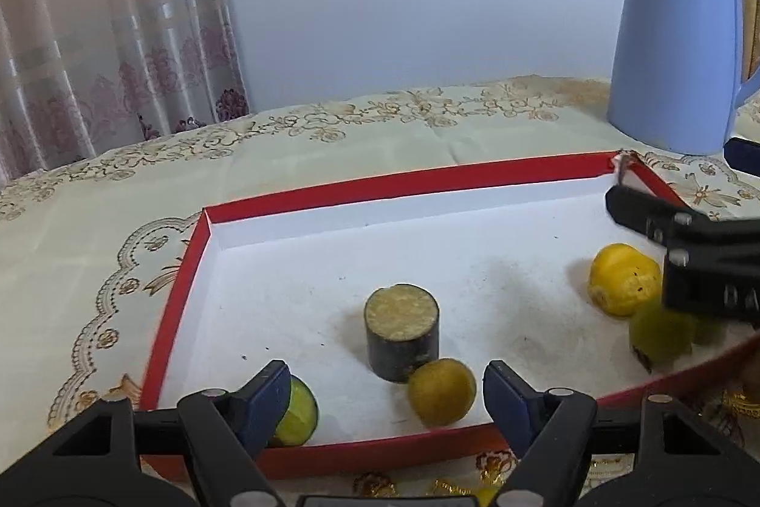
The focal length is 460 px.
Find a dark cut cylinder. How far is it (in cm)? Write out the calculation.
Position in the image: (403, 312)
Endpoints: (401, 284), (401, 382)
Size in the image = 382 − 284 = 98 px
Real size ≈ 4.6 cm
Depth = focal length × real size ÷ size in the image = 460 × 4.6 ÷ 98 = 21.6 cm
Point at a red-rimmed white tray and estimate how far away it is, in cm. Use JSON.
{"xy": [278, 274], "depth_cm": 28.5}
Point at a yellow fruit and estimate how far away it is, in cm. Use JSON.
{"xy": [623, 279], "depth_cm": 22.6}
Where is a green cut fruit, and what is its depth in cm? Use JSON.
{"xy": [299, 422], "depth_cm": 17.4}
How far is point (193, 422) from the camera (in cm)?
8.4
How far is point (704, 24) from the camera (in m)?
0.323
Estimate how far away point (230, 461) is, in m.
0.071
